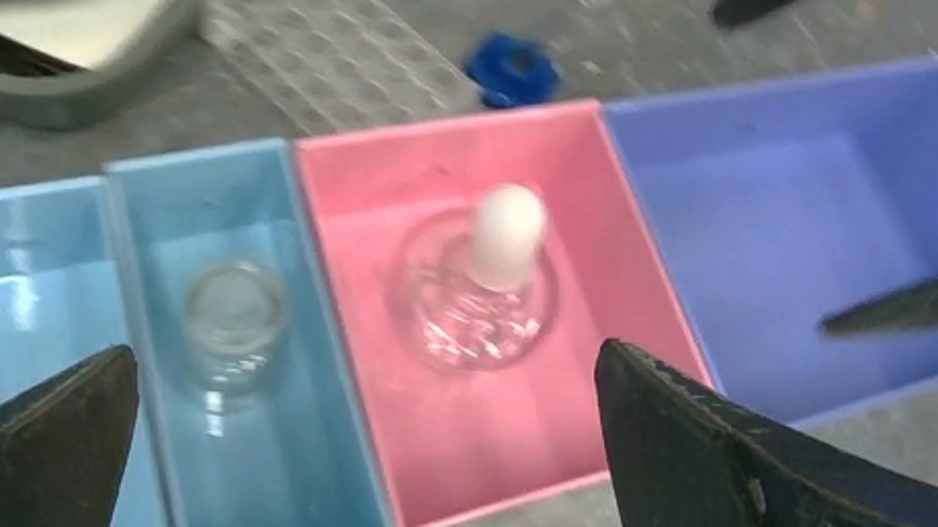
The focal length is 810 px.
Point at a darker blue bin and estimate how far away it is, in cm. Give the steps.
Location: (801, 197)
Endpoints: (787, 78), (889, 398)
Span in the image = sqrt((889 - 787)^2 + (398 - 78)^2) = 336 px
True span: about 18.5 cm
Distance from the camera = focal length * true span / span in the image = 810 * 18.5 / 336 = 44.6 cm
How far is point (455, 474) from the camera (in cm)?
37.4
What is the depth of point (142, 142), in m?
0.412
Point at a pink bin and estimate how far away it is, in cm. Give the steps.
Location: (470, 443)
Endpoints: (462, 119), (563, 489)
Span in the image = sqrt((563 - 462)^2 + (489 - 119)^2) = 384 px
True span: about 18.0 cm
Distance from the camera = focal length * true span / span in the image = 810 * 18.0 / 384 = 38.0 cm
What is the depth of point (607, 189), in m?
0.385
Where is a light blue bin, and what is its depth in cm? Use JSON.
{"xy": [273, 487], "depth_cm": 35.7}
